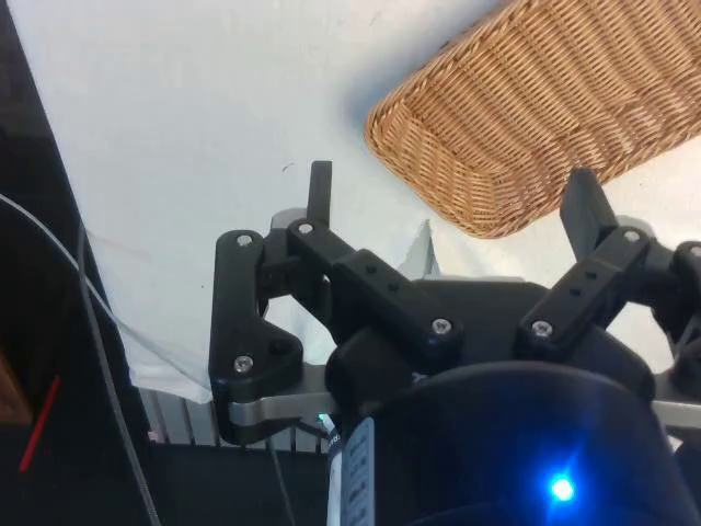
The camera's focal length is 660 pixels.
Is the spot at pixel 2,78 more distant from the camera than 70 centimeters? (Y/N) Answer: Y
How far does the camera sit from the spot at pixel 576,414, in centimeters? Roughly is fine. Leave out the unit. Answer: 11
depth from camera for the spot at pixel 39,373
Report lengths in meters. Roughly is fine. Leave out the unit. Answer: 1.15
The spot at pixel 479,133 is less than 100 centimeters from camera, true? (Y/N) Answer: Y
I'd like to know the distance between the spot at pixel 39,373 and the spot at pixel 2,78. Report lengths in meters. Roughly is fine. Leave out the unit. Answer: 0.49
